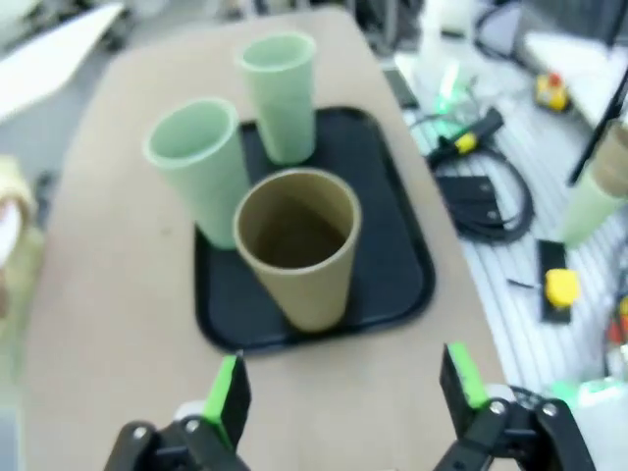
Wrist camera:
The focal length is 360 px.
Find a brown cup. Give the pixel, then the depth in mm.
<295, 246>, 337 mm

Which is more close to camera, the spot at pixel <366, 433> or the spot at pixel <432, 50>?
spot at pixel <366, 433>

Which is closest to the camera between the spot at pixel <142, 226> and the spot at pixel <401, 95>?
spot at pixel <142, 226>

